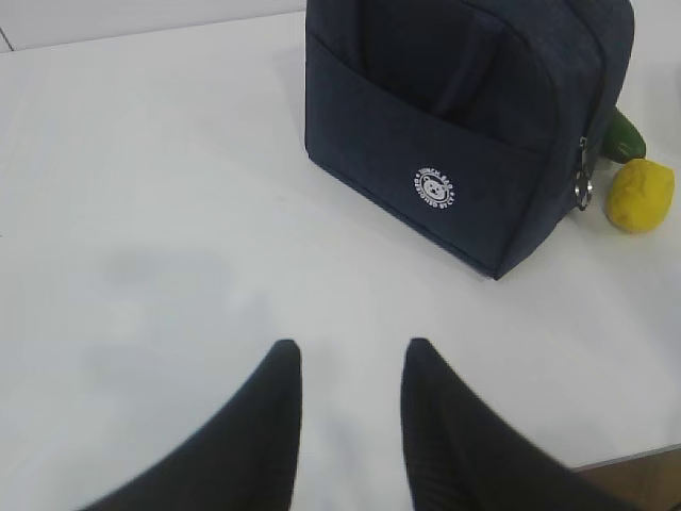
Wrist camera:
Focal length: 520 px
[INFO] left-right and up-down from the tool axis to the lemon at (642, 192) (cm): 22.5 right and 3.8 down
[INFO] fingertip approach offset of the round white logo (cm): 26.1
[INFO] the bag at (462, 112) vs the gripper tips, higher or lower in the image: higher
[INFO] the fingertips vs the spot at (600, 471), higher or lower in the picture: higher
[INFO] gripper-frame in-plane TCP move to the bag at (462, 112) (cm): 7.2 right and 2.9 up
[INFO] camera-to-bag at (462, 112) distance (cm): 32.6
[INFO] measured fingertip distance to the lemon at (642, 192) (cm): 36.6
